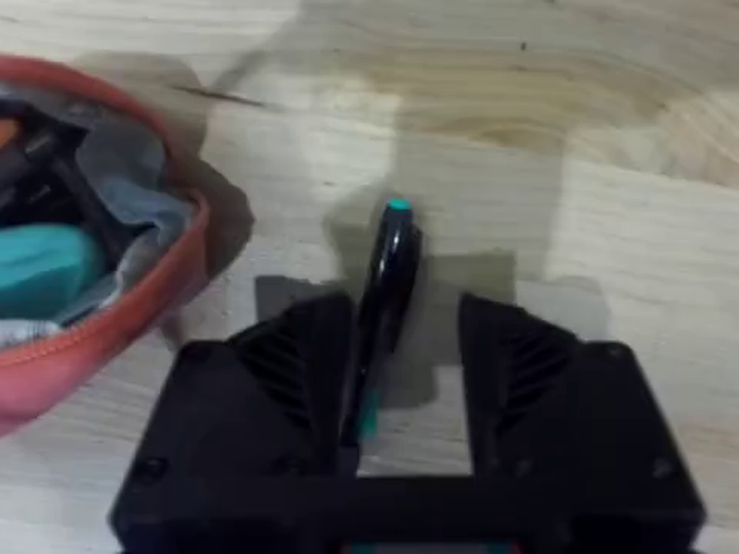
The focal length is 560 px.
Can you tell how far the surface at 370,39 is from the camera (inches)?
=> 7.2 in
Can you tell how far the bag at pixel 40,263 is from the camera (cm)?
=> 16.9 cm
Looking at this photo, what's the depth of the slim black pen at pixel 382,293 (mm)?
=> 196 mm
